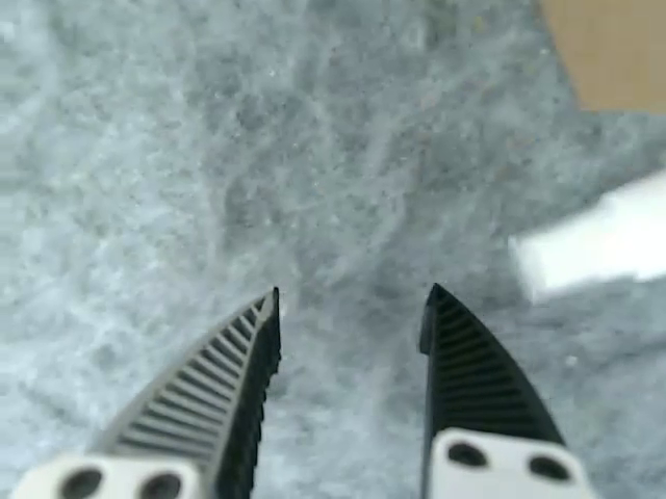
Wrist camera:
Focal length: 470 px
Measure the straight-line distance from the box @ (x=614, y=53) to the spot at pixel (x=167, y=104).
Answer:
102 mm.
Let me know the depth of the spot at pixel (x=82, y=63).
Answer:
122 mm.
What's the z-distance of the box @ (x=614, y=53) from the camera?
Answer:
84 mm.
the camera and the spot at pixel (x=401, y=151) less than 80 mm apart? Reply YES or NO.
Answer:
NO.
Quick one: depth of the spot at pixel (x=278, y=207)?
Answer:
128 mm.
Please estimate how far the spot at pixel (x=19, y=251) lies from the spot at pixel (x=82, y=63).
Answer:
55 mm.
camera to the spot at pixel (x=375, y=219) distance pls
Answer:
128 mm.
